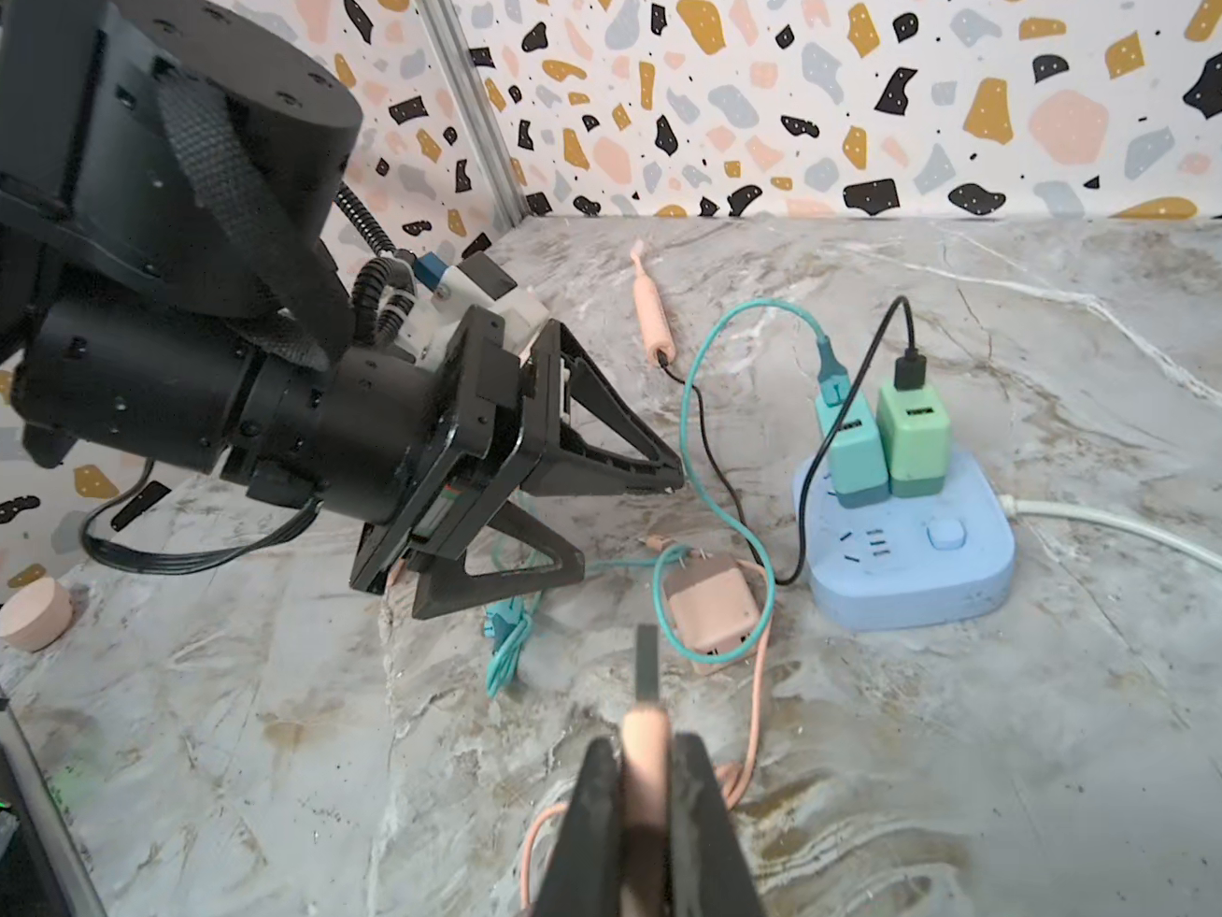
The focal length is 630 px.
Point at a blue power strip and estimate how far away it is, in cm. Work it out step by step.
Pixel: (913, 561)
Endpoints: (806, 559), (1008, 525)
Apparent size = sqrt((1008 - 806)^2 + (559 - 525)^2) = 205 px
Physical size ≈ 9.5 cm
Distance from the camera = focal length * physical size / apparent size = 630 * 9.5 / 205 = 29.2 cm
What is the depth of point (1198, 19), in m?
0.452
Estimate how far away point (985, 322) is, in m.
0.462
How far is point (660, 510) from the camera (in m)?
0.410
